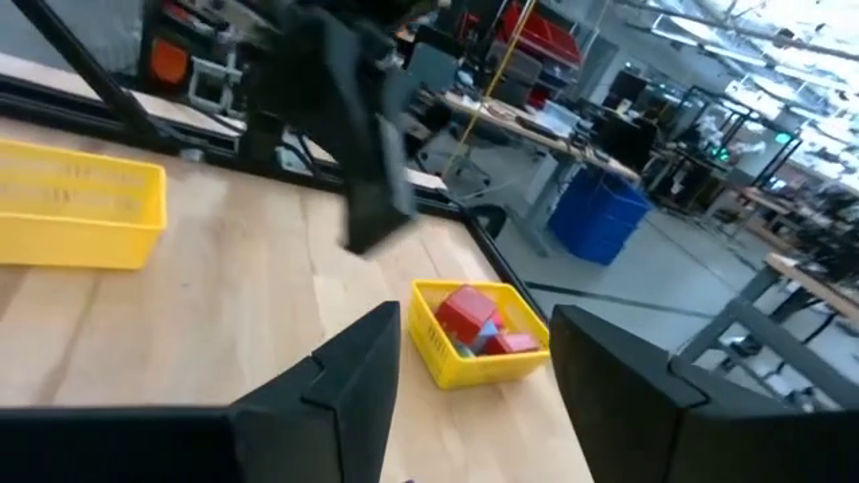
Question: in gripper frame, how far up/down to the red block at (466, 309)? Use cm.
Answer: down by 15.4 cm

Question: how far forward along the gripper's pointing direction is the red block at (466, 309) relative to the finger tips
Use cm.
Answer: roughly 28.0 cm

